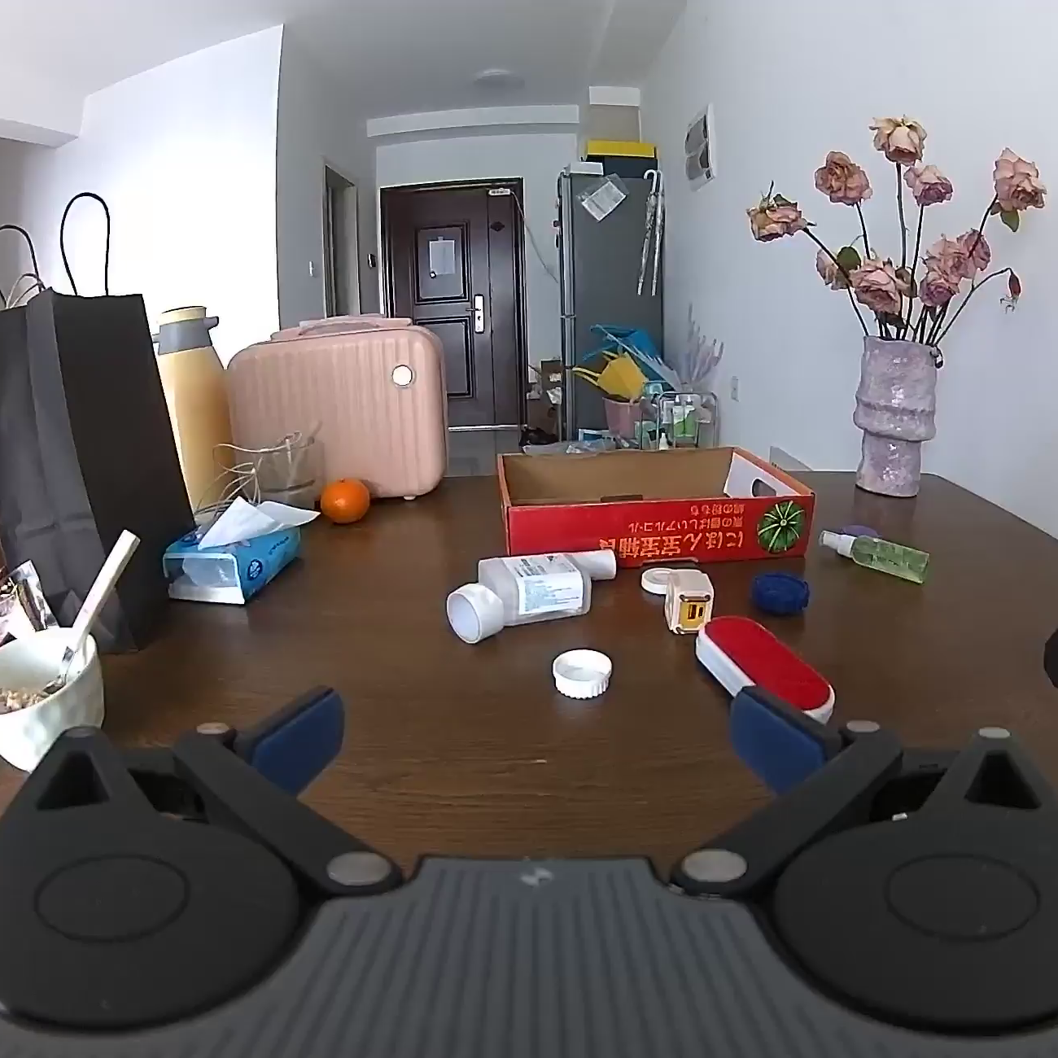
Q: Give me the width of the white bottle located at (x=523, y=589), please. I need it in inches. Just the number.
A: 2
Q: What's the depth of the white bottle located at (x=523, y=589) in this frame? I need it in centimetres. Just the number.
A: 49
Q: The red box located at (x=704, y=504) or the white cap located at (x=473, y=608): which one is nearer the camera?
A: white cap
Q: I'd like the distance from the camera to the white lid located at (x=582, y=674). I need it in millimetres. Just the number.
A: 425
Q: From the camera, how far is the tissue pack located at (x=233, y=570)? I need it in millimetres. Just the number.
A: 536
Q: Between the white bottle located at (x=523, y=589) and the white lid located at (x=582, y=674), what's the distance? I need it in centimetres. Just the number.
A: 10
